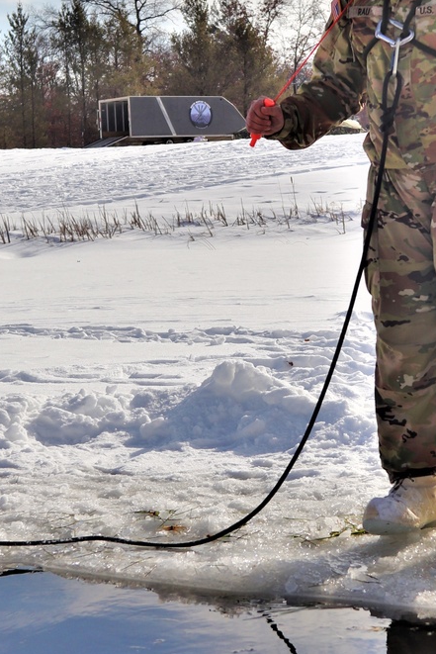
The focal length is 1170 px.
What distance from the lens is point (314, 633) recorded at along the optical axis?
282cm

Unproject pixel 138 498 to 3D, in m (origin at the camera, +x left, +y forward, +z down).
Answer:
(0.27, 4.06, 0.59)

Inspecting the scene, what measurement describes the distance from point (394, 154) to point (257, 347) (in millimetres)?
3030

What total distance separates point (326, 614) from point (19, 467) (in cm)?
190

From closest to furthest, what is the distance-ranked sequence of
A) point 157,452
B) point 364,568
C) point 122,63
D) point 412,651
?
point 412,651 < point 364,568 < point 157,452 < point 122,63

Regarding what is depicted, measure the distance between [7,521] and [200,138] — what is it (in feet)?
93.2

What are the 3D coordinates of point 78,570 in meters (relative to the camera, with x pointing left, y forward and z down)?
(0.40, 3.41, 0.70)

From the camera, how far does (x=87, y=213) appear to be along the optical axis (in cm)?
1494

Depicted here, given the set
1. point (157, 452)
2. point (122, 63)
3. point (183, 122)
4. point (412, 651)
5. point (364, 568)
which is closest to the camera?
point (412, 651)

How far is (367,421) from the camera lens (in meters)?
4.77

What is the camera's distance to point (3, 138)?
42.3 meters

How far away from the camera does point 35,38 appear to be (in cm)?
4194

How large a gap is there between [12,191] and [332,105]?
1497cm

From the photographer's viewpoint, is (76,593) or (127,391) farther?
(127,391)

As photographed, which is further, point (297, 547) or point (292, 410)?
point (292, 410)

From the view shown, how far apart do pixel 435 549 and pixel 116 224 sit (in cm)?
1009

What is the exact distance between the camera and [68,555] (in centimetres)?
353

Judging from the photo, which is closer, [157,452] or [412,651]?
[412,651]

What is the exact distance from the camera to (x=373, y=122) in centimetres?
350

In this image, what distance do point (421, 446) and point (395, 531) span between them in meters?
0.29

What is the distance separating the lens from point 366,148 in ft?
12.0

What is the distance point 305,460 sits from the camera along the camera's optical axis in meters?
4.39

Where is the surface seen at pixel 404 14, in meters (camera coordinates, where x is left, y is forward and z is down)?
(-0.54, 3.39, -0.90)
